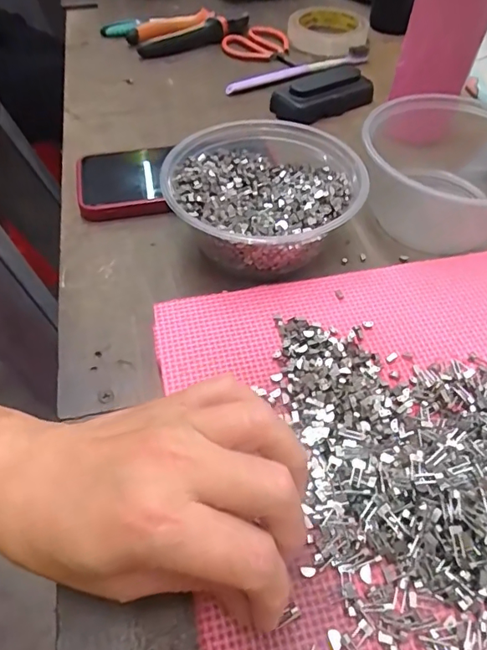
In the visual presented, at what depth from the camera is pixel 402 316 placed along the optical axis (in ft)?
1.004

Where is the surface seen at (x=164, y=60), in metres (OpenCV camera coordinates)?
(-0.094, -0.313, 0.570)

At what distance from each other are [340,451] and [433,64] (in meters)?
0.343

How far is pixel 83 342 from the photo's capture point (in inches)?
12.16

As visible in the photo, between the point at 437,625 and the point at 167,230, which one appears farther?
the point at 167,230

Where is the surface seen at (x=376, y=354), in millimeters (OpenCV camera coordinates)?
(79, 18, 284)

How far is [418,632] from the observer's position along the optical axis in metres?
0.199

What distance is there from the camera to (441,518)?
0.705ft

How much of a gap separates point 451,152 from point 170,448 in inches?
15.83

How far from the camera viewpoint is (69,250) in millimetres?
360

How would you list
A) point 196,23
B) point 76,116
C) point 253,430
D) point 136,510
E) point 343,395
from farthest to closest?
point 196,23 → point 76,116 → point 343,395 → point 253,430 → point 136,510

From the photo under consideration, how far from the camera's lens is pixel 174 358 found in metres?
0.284

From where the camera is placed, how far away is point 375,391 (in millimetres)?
265

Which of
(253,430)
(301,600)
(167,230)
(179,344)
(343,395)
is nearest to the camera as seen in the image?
(253,430)

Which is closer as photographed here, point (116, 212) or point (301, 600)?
point (301, 600)

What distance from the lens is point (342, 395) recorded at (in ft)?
0.850

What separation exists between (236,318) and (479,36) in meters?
0.321

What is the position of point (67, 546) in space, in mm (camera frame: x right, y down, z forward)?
(-62, 78, 169)

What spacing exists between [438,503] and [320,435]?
0.062 metres

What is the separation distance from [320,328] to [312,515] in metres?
0.110

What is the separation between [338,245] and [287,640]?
257 millimetres

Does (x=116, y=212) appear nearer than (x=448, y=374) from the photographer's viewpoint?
No

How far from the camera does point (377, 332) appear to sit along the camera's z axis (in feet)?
0.972
